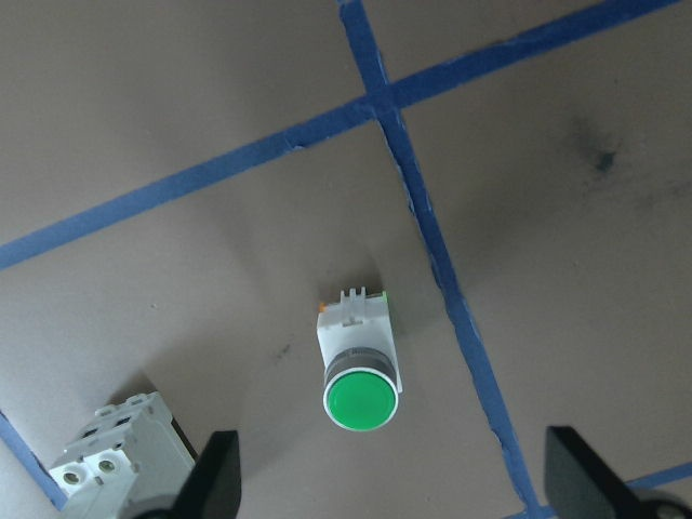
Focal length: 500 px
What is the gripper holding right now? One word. Nothing
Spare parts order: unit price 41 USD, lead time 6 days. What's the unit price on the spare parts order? The unit price is 41 USD.
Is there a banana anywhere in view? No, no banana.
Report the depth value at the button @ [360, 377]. 0.186 meters.
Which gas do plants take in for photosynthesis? Carbon dioxide
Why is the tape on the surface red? The tape on the surface is blue, not red.
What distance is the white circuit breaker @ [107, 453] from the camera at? 0.207 meters.
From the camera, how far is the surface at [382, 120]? 0.198 meters.
